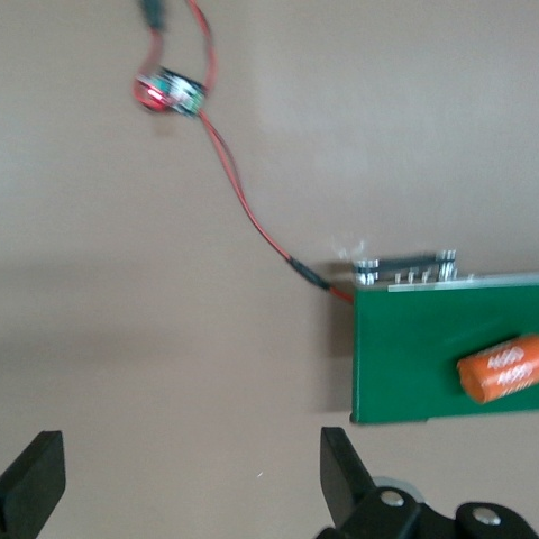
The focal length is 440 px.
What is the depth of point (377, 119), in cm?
47.6
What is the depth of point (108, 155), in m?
0.47
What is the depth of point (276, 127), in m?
0.47
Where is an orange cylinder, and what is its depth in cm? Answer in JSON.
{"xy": [502, 370], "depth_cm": 43.1}
